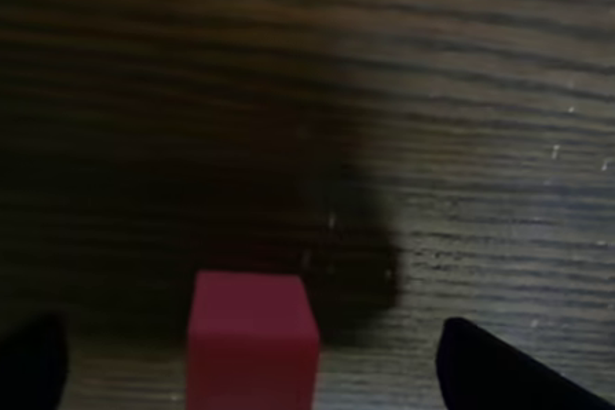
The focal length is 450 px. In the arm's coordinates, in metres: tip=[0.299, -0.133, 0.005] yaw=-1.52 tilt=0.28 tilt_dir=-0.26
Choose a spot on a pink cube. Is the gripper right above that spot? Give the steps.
Pink cube: at (251, 344)
Going straight down, the gripper lands at: (248, 343)
Gap right in the image ≈ 0.000 m
Gap up in the image ≈ 0.010 m
Image right, in the arm's axes = (cos(yaw), sin(yaw)) = (cos(-1.52), sin(-1.52)) = (0.051, -0.999)
Image up, in the arm's axes = (-sin(yaw), cos(yaw)) = (0.999, 0.051)
Move = gap right · image right + gap up · image up = 0.000 · (0.051, -0.999) + 0.010 · (0.999, 0.051) = (0.010, 0.001) m
Goal = tip + move = (0.299, -0.133) + (0.010, 0.001) = (0.309, -0.132) m
Distance to move = √(0.010² + 0.001²) = 0.010 m
Lined up (within 0.02 m)? 0.010 < 0.02, so yes
